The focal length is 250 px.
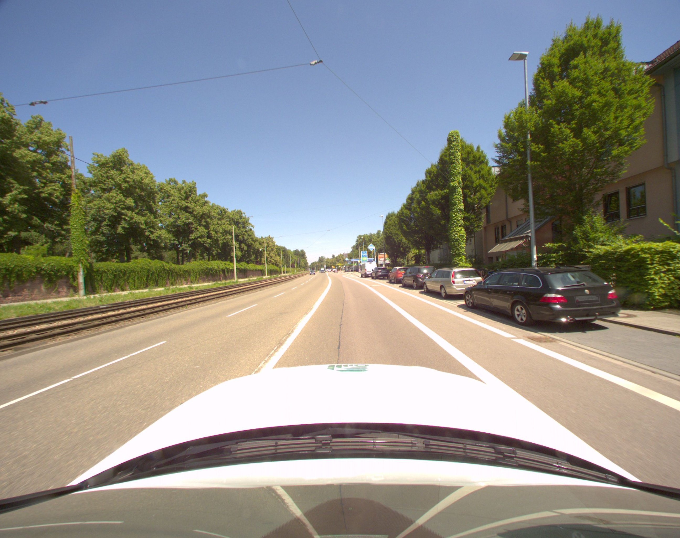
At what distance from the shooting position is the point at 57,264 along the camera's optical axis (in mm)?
18668

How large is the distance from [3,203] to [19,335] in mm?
17998

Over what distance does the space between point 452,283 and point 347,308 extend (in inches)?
202

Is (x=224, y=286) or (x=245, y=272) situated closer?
(x=224, y=286)

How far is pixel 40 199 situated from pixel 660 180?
4386 centimetres

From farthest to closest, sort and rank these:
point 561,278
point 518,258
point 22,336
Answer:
1. point 518,258
2. point 22,336
3. point 561,278

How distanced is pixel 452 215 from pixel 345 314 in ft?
49.3

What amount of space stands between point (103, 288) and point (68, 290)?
266cm

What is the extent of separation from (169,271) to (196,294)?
14178 mm

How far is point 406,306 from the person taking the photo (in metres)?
10.2

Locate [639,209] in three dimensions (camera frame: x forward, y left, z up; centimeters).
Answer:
(1151, -1334, 260)

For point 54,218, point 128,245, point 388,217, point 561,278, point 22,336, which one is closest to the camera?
point 561,278

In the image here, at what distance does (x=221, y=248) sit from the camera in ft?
171

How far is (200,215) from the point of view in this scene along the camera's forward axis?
40.5 meters

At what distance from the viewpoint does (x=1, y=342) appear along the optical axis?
6.05 meters

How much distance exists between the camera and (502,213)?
73.3 feet

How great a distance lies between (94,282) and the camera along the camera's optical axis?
21451 mm

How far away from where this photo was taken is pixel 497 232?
946 inches

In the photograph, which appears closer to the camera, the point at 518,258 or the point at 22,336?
the point at 22,336

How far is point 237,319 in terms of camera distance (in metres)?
8.24

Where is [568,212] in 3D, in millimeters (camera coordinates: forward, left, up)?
(10647, -9349, 2284)

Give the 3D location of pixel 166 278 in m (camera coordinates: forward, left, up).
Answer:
(29.99, 21.03, -1.29)

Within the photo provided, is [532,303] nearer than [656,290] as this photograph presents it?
Yes
